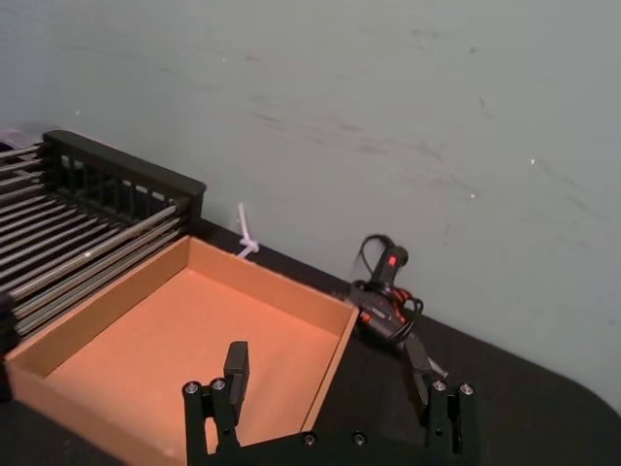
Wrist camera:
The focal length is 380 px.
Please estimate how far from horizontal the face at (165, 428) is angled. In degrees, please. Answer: 1
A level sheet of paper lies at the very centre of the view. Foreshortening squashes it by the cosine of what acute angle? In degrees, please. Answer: 61
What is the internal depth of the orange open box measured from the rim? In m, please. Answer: 0.038
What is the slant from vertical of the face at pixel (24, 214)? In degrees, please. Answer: 87
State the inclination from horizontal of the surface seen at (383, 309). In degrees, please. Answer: 28
